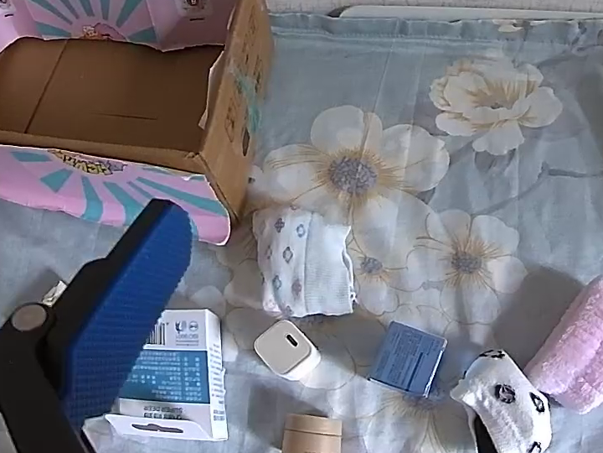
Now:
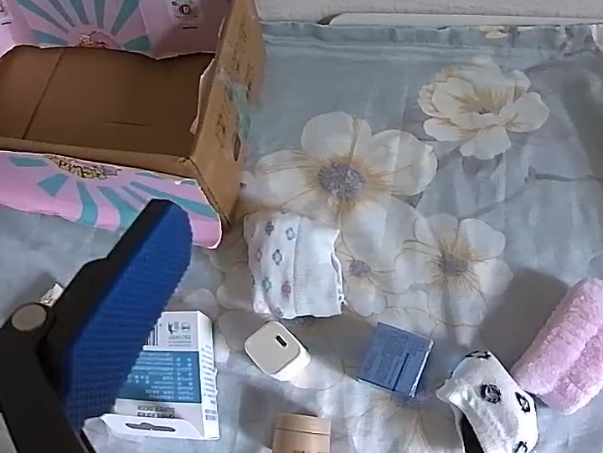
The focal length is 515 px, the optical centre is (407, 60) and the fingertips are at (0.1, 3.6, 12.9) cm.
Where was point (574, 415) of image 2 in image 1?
[588, 414]
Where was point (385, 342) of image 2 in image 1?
[397, 341]
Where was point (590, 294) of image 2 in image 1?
out of view
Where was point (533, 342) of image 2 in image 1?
[548, 341]
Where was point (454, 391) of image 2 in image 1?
[468, 391]
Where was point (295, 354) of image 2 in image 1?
[305, 353]
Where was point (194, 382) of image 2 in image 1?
[202, 383]
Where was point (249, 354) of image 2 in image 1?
[258, 353]
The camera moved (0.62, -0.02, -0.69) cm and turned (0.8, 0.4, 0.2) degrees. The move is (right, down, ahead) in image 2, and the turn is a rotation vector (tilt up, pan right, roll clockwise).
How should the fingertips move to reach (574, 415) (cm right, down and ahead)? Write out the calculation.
Match in image 1: (588, 414)
Lens distortion: too large to triangulate
Estimated depth: about 24.7 cm
Right of the camera: about 10.2 cm
Down from the camera: about 21.7 cm
Offset = (right, down, depth) - fingertips = (10.2, 21.7, 24.7) - (0.1, 3.6, 12.9) = (10.1, 18.1, 11.8) cm
Between the fingers? no
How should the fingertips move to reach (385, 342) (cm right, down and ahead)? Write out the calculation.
Match in image 1: (397, 341)
Lens distortion: too large to triangulate
Estimated depth: about 25.2 cm
Right of the camera: about -1.2 cm
Down from the camera: about 15.5 cm
Offset = (right, down, depth) - fingertips = (-1.2, 15.5, 25.2) - (0.1, 3.6, 12.9) = (-1.3, 11.9, 12.3) cm
Between the fingers? no
